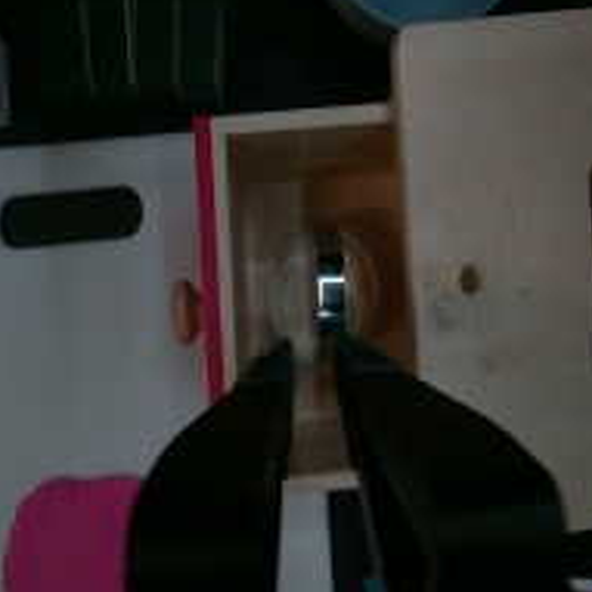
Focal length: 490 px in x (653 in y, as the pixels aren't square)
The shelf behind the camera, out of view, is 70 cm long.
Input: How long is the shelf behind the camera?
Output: The shelf behind the camera is 70 cm long.
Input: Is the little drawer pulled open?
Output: Yes, the drawer is open and you can see inside it.
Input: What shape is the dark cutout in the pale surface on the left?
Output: A rounded rectangle
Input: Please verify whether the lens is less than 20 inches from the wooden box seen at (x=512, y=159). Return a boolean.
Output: True
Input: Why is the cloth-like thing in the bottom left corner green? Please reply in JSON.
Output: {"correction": "It is not green; it is bright pink."}
